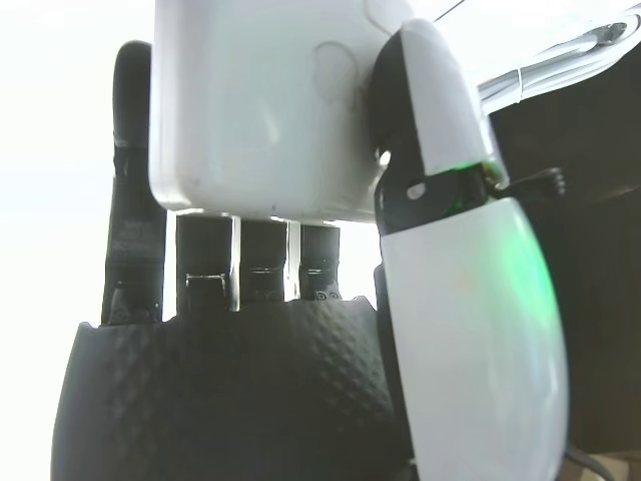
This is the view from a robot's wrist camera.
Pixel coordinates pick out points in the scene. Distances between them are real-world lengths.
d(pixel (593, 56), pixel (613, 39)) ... 0.8 in
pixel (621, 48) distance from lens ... 9.6 in
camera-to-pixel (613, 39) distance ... 9.8 in
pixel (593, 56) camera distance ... 10.1 in
